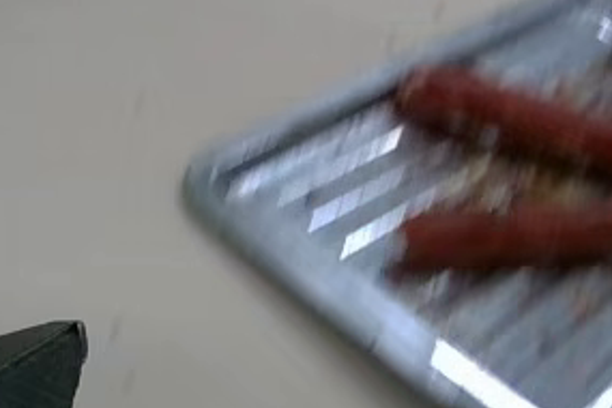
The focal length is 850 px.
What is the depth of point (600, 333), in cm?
24.6
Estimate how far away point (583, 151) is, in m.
0.297
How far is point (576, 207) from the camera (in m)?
0.281
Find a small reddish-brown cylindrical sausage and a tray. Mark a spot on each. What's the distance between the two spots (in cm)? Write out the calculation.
Small reddish-brown cylindrical sausage: at (456, 102), depth ≈ 29.6 cm
Tray: at (533, 355), depth ≈ 23.4 cm
Difference in the image plane ≈ 8.5 cm
Depth difference = 29.6 − 23.4 = 6.2 cm
Distance = √(difference in the image plane² + depth difference²) = √(8.5² + 6.2²) = 10.5 cm
